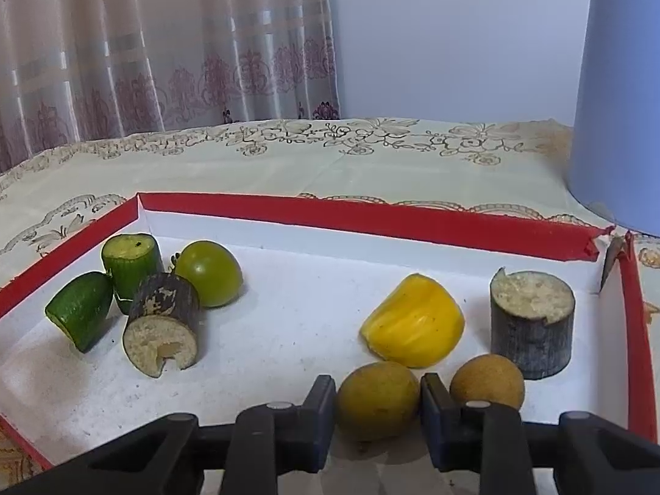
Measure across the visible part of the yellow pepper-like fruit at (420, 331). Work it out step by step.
Real span ≈ 3.6 cm
Opposite edges: (385, 298), (446, 355)
Span in pixels = √((446 - 385)² + (355 - 298)²) = 83 px
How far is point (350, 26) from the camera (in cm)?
114.1
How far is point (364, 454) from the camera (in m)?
0.153
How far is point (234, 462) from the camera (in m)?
0.072
